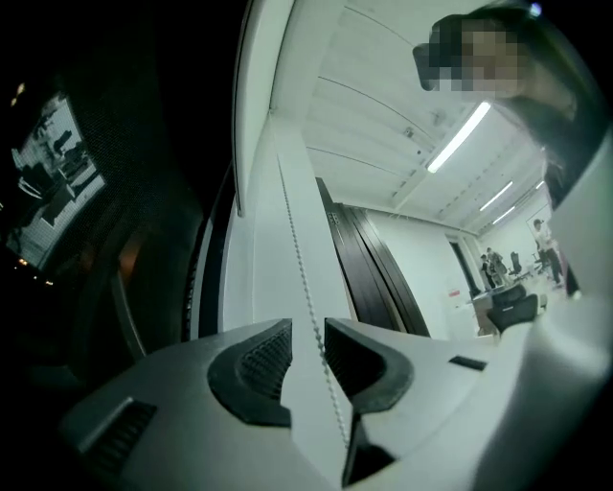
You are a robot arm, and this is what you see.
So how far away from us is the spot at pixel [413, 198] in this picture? 87.4 in
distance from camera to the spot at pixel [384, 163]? 63.0 in
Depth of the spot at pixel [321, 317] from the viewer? 10.2 in
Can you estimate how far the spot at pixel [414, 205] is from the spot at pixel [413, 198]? 11.7 in
